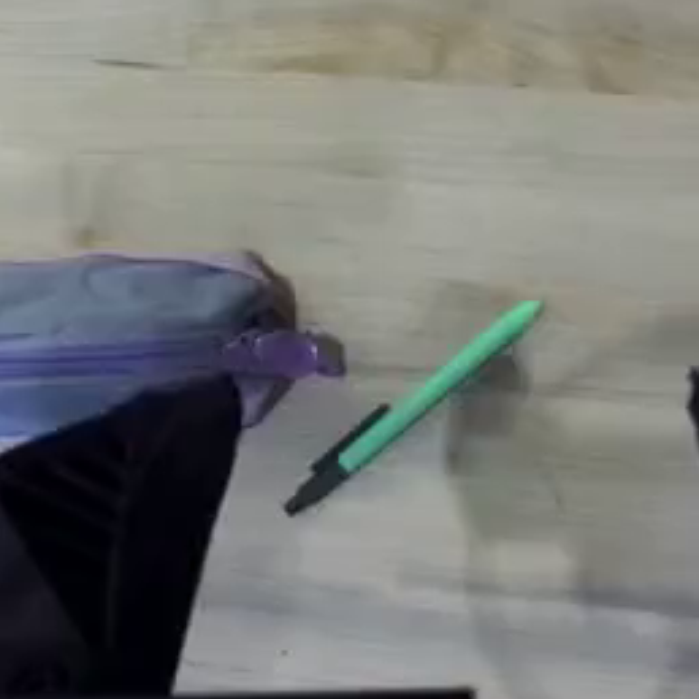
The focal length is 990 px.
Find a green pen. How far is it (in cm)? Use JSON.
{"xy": [388, 424], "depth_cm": 43.7}
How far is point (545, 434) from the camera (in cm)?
43.6
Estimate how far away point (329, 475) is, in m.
0.441
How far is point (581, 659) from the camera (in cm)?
42.8
